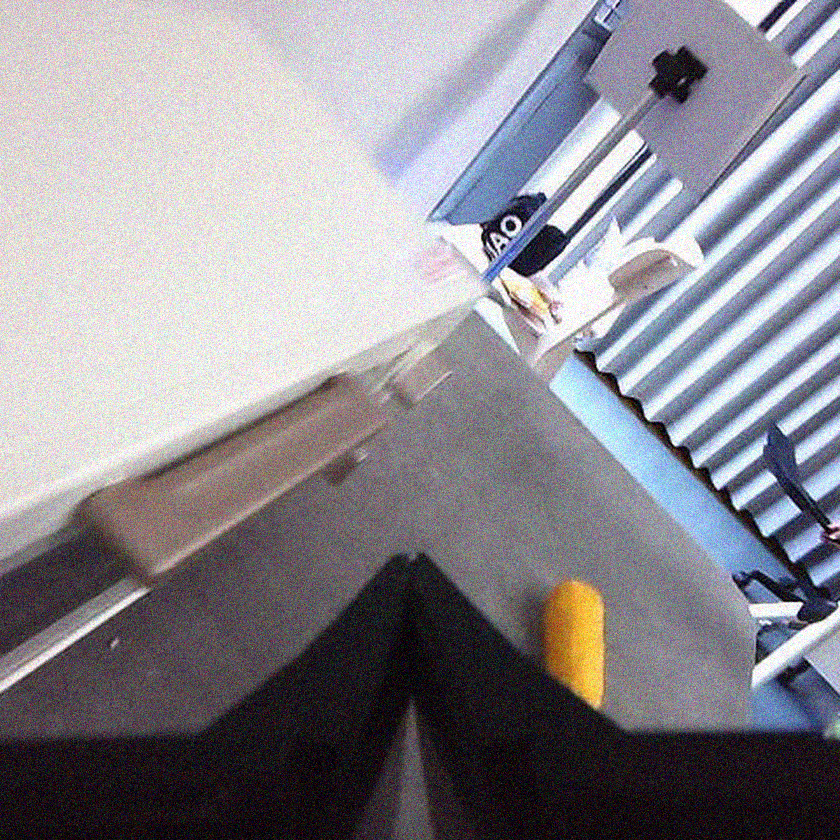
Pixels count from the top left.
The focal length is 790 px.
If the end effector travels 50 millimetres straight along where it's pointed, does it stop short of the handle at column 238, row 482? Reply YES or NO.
YES
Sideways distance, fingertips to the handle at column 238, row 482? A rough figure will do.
51 millimetres left or so.
